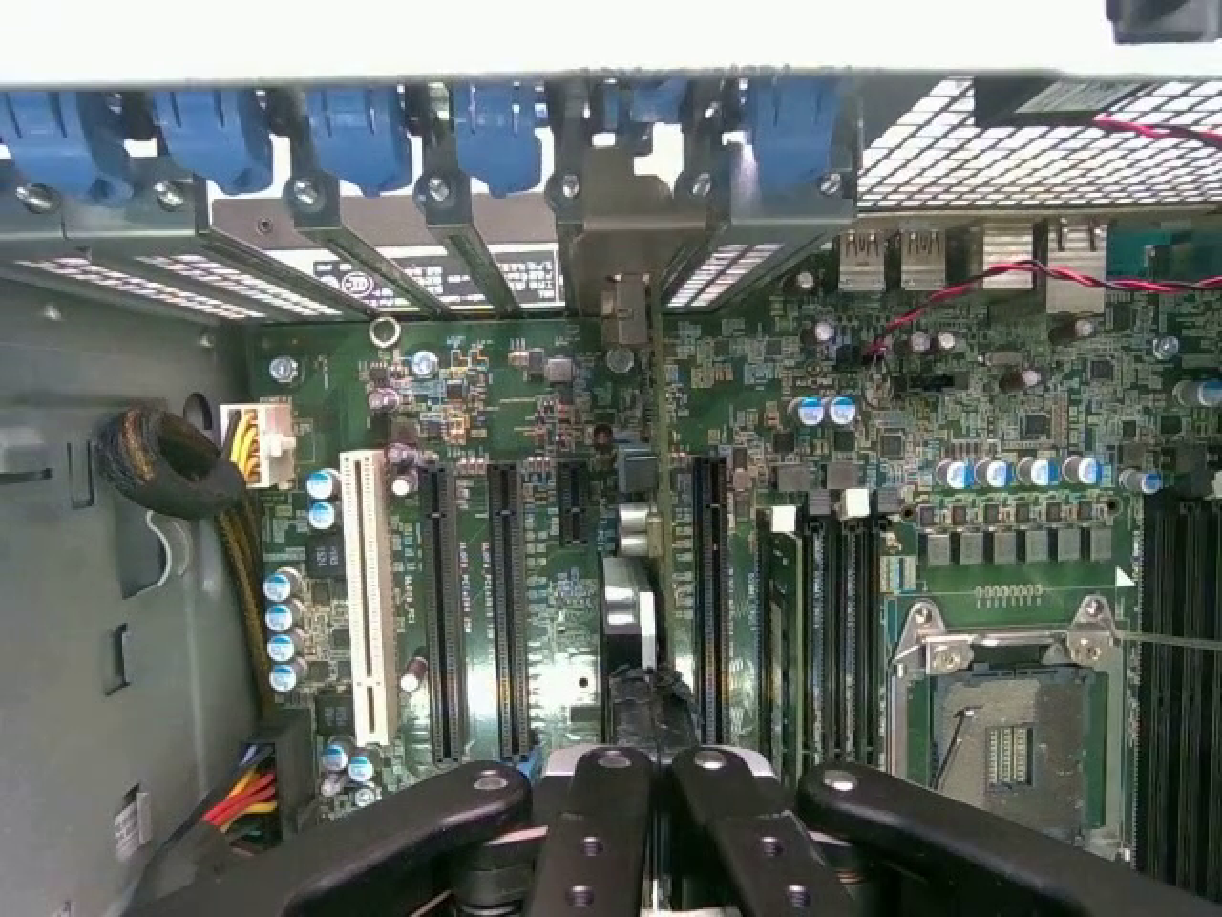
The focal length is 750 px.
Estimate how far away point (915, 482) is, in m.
0.23
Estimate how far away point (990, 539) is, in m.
0.23
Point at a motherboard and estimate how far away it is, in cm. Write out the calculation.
Pixel: (884, 539)
Edges: (265, 548), (1143, 576)
Size in pixels = √((1143 − 265)² + (576 − 548)²) = 878 px
Physical size ≈ 27.5 cm
Distance from the camera = focal length × physical size ÷ size in pixels = 750 × 27.5 ÷ 878 = 23.5 cm
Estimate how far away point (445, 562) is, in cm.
22.7
